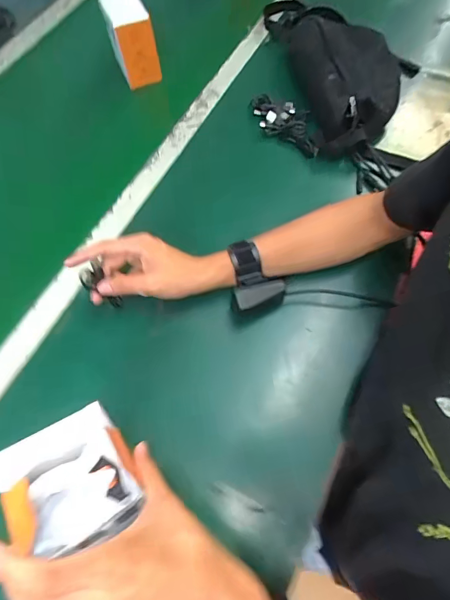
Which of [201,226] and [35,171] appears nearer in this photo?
[201,226]

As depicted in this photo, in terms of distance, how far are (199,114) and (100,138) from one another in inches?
21.90

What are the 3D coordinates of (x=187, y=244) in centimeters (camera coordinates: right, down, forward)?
(-6.5, -9.6, 65.8)

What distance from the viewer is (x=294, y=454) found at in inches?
23.49

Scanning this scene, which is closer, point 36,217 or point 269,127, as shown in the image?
point 269,127

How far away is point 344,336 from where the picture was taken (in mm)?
598

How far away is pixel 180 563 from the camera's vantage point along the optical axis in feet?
0.901

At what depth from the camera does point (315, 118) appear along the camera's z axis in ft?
2.038

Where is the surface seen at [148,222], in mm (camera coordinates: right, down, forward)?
(-125, -126, 624)

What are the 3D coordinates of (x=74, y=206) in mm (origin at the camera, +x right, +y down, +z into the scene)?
(-453, -281, 1153)

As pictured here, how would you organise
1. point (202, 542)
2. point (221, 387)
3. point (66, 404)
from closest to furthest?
point (202, 542) < point (66, 404) < point (221, 387)

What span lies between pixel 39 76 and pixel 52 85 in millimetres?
29

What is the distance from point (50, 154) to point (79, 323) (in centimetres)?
69.2

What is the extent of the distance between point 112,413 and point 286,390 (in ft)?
0.886

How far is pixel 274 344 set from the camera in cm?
60.4

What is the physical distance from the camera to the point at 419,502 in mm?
245

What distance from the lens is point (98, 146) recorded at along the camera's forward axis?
1125 millimetres

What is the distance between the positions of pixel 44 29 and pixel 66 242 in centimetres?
56.3

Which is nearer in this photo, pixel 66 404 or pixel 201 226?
pixel 66 404

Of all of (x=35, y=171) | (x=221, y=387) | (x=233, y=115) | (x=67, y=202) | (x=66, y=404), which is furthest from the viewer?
(x=67, y=202)

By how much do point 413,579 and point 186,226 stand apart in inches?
21.16

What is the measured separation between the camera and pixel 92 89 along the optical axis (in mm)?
960

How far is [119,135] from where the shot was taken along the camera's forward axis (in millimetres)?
1177
